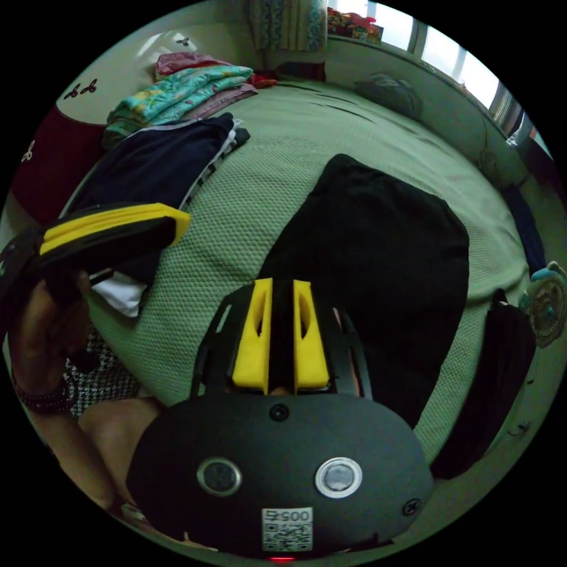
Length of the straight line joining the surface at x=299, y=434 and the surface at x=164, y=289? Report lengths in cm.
23.3
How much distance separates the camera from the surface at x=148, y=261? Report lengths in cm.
17.5
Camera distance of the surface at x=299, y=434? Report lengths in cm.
3.9
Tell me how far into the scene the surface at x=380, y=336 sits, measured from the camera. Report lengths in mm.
172
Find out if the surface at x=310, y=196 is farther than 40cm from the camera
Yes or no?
no
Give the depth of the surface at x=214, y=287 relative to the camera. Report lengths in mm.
195
